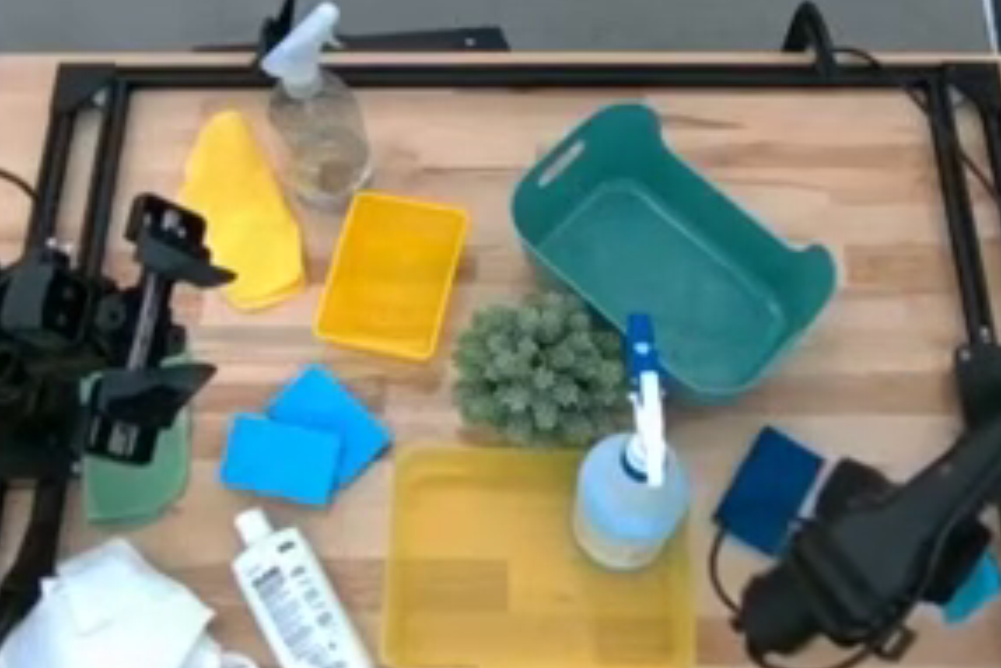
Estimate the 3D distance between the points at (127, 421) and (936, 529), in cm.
51.2
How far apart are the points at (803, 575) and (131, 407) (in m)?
0.45
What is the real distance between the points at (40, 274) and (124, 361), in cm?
8.2
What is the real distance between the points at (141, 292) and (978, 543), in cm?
63.8
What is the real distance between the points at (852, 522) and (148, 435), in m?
0.46
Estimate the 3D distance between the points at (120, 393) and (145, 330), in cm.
5.6
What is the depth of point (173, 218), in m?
0.78
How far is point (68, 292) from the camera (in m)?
0.73
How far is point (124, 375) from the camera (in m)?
0.72
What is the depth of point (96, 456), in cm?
71.2
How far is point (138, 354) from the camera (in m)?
0.75
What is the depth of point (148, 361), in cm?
76.3
